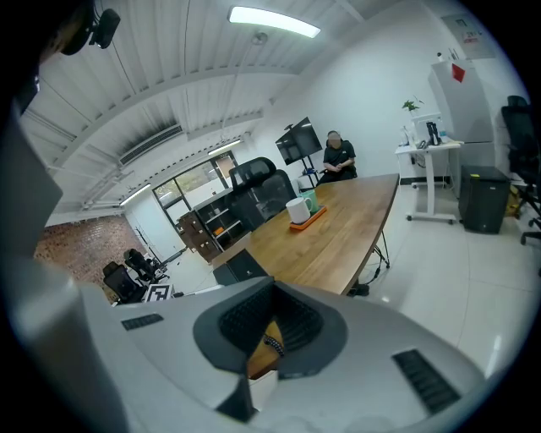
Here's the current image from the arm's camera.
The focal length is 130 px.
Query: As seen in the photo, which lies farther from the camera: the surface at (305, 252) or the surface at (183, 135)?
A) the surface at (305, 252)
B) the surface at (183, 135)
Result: B)
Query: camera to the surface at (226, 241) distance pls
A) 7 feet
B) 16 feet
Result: A)
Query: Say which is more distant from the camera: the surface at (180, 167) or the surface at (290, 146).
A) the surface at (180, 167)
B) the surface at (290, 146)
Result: A)
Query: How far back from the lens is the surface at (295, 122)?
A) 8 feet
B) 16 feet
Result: A)
